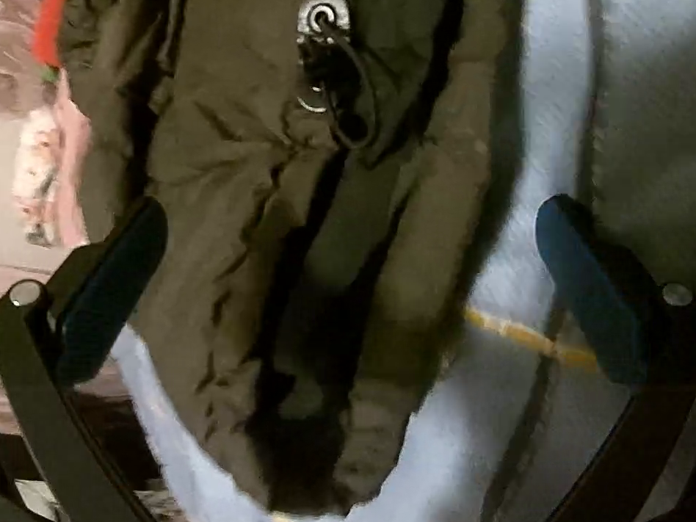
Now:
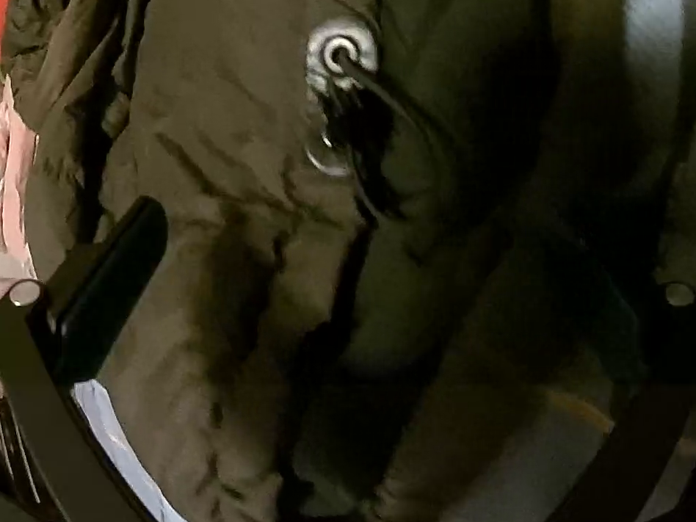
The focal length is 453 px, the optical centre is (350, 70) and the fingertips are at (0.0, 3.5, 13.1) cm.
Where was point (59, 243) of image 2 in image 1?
[112, 209]
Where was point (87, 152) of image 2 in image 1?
[136, 129]
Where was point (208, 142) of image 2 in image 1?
[230, 100]
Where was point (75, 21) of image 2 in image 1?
[123, 16]
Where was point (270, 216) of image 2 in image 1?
[271, 151]
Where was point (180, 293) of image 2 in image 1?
[202, 218]
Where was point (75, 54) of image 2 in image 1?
[124, 44]
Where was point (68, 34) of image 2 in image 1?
[118, 28]
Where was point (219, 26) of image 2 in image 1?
[238, 7]
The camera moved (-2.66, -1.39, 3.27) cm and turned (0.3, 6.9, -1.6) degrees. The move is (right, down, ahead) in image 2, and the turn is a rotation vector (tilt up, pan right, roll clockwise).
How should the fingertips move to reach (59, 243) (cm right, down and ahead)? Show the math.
Same point in image 1: (112, 209)
Lens distortion: too large to triangulate
Depth: about 23.6 cm
Right of the camera: about -19.1 cm
Down from the camera: about 11.4 cm
From the fingertips = (right, down, depth) - fingertips = (-19.1, 11.4, 23.6) - (0.0, 3.5, 13.1) = (-19.1, 7.9, 10.5) cm
Would the fingertips close on that exact spot? no
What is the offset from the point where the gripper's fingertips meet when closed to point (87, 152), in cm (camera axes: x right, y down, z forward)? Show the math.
Same point in image 1: (136, 129)
Lens distortion: too large to triangulate
Depth: about 24.9 cm
Right of the camera: about -16.7 cm
Down from the camera: about 5.2 cm
From the fingertips = (right, down, depth) - fingertips = (-16.7, 5.2, 24.9) - (0.0, 3.5, 13.1) = (-16.7, 1.7, 11.8) cm
Would the fingertips close on that exact spot? no
